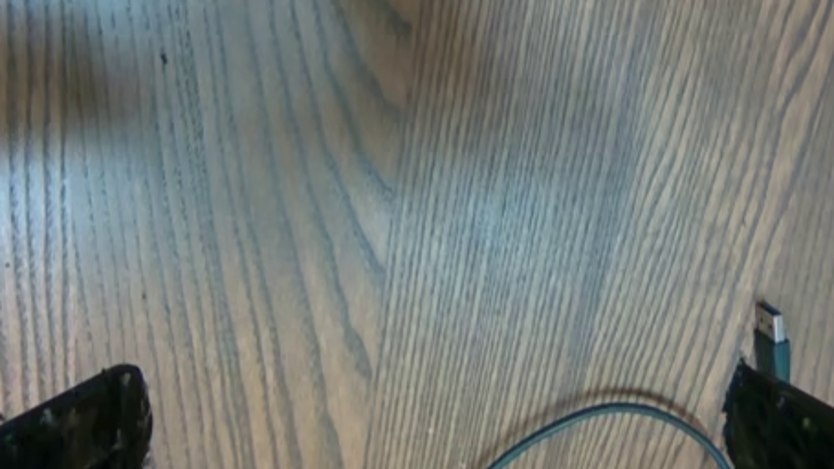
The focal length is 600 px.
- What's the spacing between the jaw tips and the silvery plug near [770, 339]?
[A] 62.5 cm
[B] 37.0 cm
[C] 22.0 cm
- [C]
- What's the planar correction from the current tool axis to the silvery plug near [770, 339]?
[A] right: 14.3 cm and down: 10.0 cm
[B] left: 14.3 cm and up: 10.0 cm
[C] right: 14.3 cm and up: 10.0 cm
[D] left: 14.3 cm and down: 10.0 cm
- [A]
